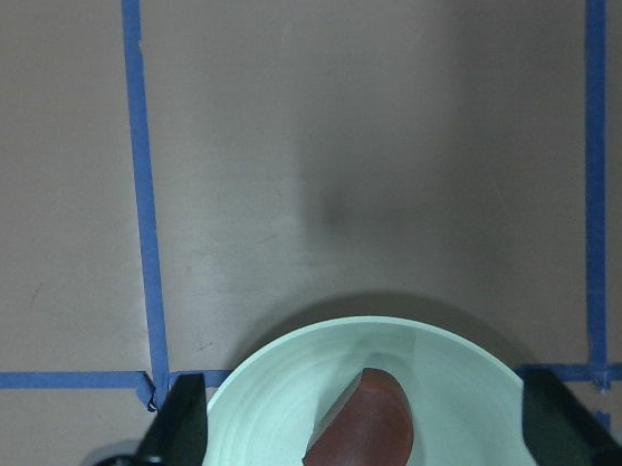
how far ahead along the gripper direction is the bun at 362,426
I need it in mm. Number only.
58

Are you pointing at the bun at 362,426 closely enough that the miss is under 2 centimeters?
no

